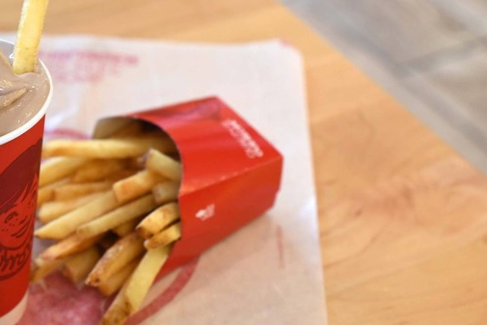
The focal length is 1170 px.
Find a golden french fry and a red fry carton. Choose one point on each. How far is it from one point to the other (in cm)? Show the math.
Golden french fry: pixel (109, 147), depth ≈ 60.2 cm
Red fry carton: pixel (211, 171), depth ≈ 59.0 cm
Difference in the image plane ≈ 5.4 cm
Depth difference = 60.2 − 59.0 = 1.2 cm
Distance = √(difference in the image plane² + depth difference²) = √(5.4² + 1.2²) = 5.5 cm
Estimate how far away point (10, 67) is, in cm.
49.7
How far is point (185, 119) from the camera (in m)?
0.623
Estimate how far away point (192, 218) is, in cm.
58.3
